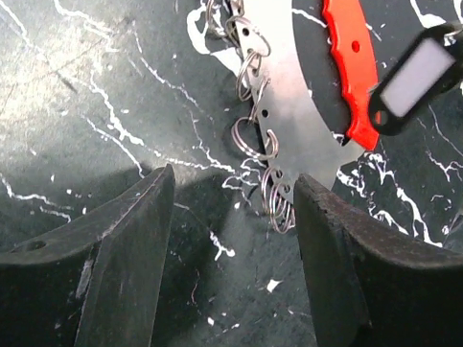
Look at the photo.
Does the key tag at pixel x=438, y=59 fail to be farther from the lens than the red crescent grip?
Yes.
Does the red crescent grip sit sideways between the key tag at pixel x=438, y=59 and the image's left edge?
Yes.
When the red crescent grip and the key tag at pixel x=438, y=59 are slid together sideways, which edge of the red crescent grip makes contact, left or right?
Right.
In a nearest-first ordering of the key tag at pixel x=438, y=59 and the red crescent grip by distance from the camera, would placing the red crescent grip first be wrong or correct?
Wrong.
